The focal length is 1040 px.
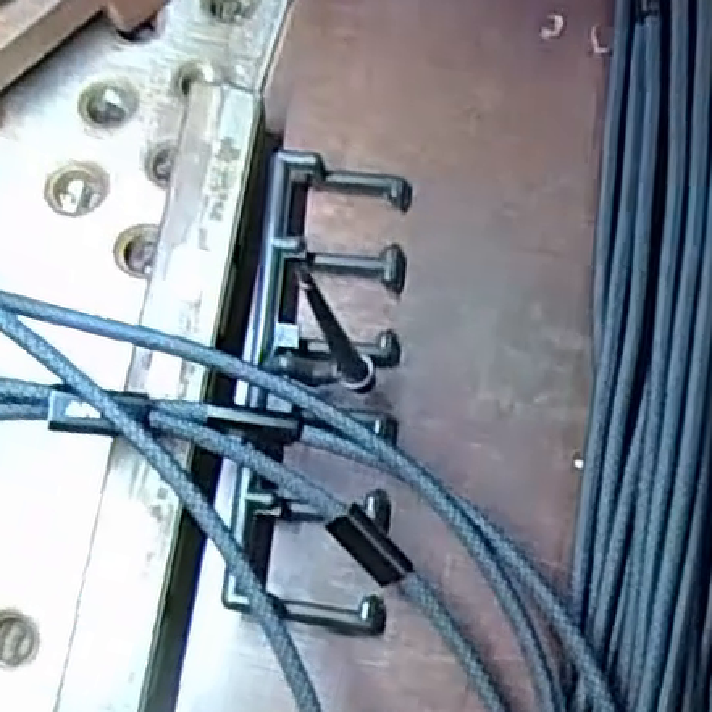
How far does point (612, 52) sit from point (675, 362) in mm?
86

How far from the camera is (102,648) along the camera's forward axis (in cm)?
21.0

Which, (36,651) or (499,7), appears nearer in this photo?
(36,651)

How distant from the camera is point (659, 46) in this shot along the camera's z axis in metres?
0.268

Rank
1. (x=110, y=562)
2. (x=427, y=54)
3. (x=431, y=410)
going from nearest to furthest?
1. (x=110, y=562)
2. (x=431, y=410)
3. (x=427, y=54)

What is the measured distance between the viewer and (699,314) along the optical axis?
0.809 feet

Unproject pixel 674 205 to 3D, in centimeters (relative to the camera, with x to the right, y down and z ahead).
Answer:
(7.8, -3.7, 25.6)

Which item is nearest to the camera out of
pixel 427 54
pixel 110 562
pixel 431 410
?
pixel 110 562

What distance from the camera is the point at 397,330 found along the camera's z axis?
252 mm

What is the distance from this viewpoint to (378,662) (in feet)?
0.749

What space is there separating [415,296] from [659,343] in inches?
2.30

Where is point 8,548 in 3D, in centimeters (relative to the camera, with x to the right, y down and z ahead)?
(-7.8, 4.3, 23.3)

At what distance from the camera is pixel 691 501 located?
23.2cm

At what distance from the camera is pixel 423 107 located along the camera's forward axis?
0.877 ft

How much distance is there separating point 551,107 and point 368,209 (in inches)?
2.14

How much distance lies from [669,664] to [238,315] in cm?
12.3

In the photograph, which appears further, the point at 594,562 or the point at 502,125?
the point at 502,125

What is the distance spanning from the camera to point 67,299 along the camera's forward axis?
0.830 feet

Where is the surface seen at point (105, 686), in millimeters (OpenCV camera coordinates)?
(-50, 66, 207)

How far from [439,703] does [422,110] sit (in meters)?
0.144

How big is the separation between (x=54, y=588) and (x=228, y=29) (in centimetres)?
14.7

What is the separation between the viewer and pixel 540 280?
256mm
